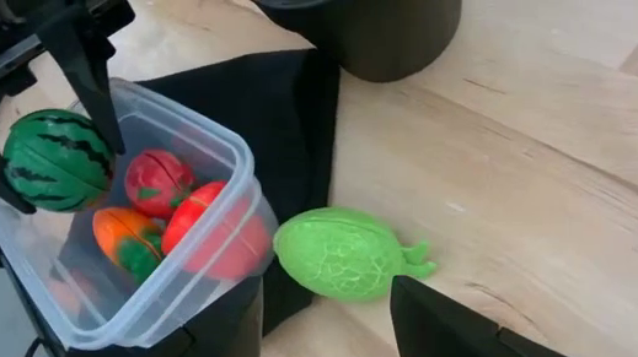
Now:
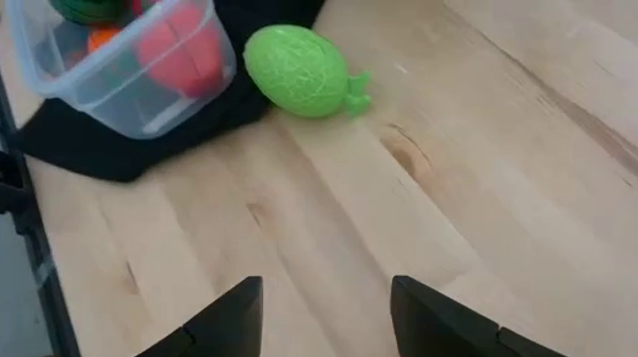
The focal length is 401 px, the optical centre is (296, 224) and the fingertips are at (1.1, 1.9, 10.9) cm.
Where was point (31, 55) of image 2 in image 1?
[73, 325]
